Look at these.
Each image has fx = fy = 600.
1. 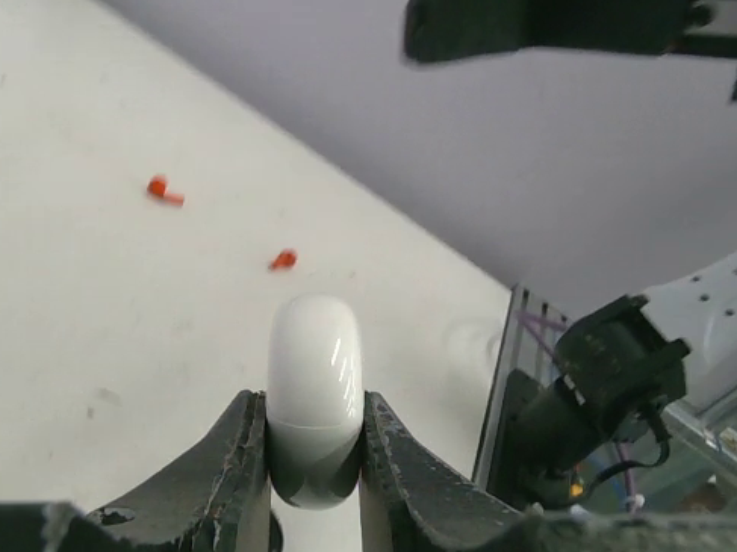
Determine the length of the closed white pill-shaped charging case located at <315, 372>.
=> 4.6 cm
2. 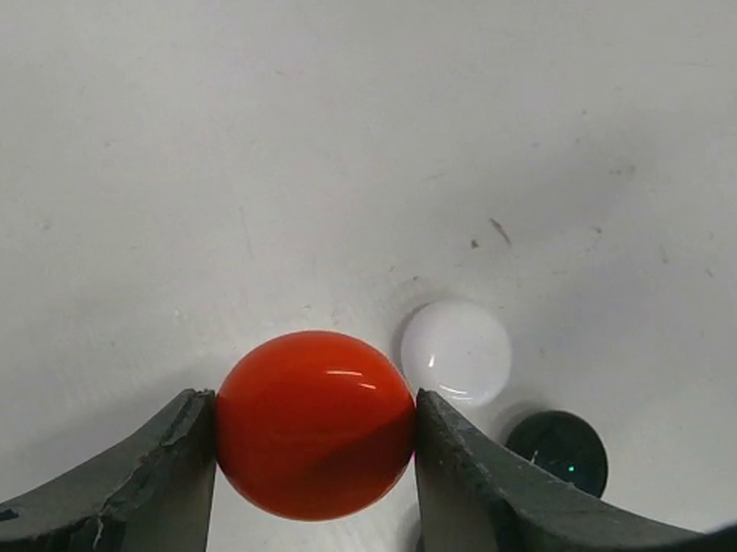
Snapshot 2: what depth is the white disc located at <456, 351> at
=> 25.0 cm
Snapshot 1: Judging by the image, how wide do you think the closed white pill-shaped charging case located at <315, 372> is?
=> 2.0 cm
